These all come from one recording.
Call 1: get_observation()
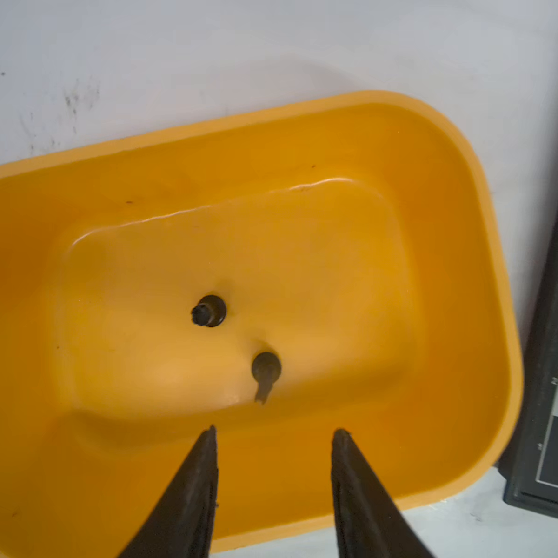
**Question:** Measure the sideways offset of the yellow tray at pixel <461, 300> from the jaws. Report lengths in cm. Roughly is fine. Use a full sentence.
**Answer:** To line the gripper up with the yellow tray at pixel <461, 300>, it needs to move 9 cm right.

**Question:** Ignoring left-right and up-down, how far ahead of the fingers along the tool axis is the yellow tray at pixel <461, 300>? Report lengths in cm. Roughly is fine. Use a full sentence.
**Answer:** Moving straight along its axis, the tool tip reaches the level of the yellow tray at pixel <461, 300> after 7 cm.

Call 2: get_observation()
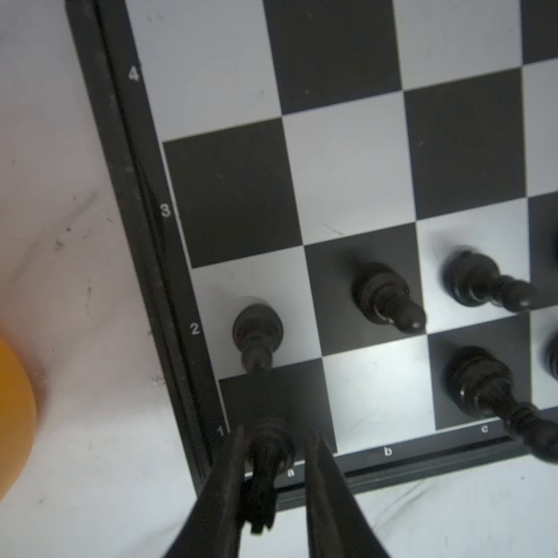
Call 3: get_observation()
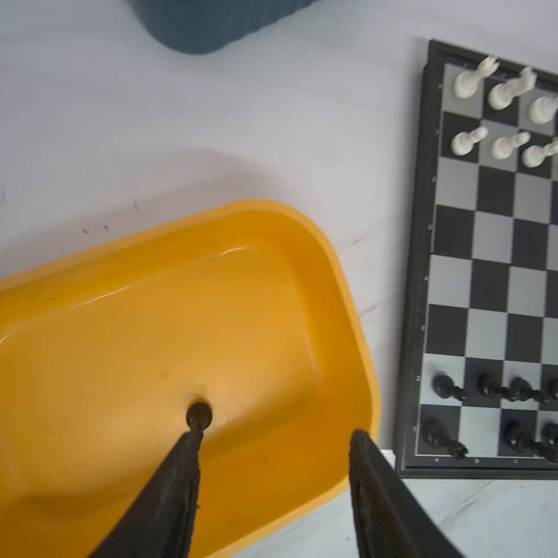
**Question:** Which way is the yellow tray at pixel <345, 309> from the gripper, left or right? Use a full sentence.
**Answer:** From the hand's current position, the yellow tray at pixel <345, 309> is to the right.

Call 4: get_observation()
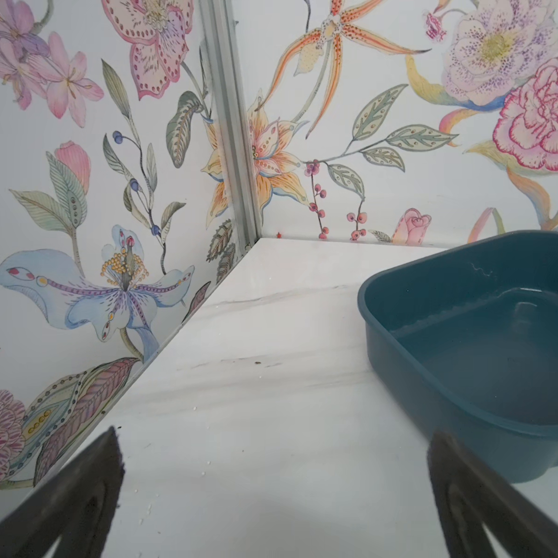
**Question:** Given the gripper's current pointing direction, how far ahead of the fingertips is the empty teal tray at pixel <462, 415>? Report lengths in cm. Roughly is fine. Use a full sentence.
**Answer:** The axial distance from the jaws to the empty teal tray at pixel <462, 415> is 6 cm.

